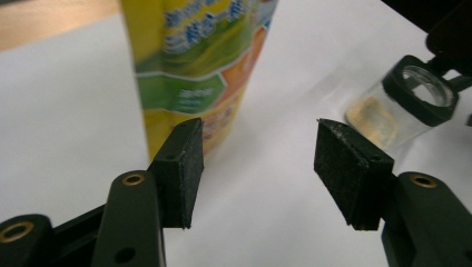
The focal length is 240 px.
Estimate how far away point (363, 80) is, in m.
0.365
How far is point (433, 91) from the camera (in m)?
0.269
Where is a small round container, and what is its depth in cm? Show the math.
Pixel: (409, 102)
Edge pixels: (379, 82), (425, 131)
Apparent size = √((425 - 379)² + (131 - 82)²) = 67 px
True size ≈ 6.9 cm
Distance from the camera = focal length · true size / apparent size = 240 · 6.9 / 67 = 24.7 cm
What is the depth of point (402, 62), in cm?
26.5
